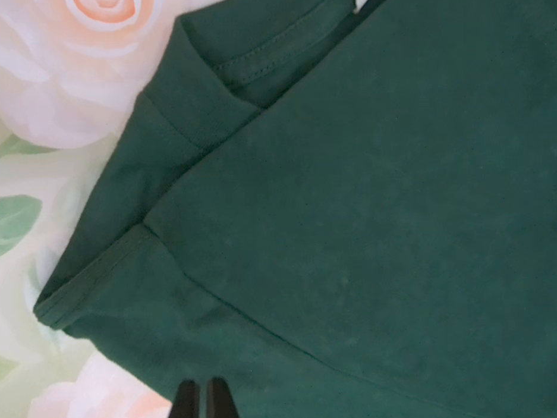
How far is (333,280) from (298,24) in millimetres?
97

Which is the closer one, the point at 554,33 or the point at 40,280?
the point at 40,280

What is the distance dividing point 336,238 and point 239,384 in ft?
0.22

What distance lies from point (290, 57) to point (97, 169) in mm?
87

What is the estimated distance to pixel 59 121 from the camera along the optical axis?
140mm

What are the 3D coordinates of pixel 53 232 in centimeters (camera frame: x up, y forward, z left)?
(-0.9, 14.3, 8.8)

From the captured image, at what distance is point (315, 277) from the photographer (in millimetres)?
169

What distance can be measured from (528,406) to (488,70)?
0.14 m

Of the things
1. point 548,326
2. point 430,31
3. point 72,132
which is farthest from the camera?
point 548,326

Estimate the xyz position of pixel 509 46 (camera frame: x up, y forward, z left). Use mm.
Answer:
(64, 181, -93)

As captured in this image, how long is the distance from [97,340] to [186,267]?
4.4 cm

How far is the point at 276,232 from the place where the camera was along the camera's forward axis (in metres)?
0.16

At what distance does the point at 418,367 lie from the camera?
0.606ft

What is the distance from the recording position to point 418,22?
0.559ft

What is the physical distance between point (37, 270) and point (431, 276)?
0.16 meters

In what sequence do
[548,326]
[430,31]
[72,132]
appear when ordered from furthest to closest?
1. [548,326]
2. [430,31]
3. [72,132]

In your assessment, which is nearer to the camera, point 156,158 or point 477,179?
point 156,158

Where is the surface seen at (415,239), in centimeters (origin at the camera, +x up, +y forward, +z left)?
(-1.1, 18.1, -5.4)

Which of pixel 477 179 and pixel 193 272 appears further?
pixel 477 179

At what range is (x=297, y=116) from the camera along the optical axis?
0.16m

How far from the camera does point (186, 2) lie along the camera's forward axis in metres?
0.15

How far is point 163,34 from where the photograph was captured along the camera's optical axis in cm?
14.7

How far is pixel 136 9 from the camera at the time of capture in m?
0.14
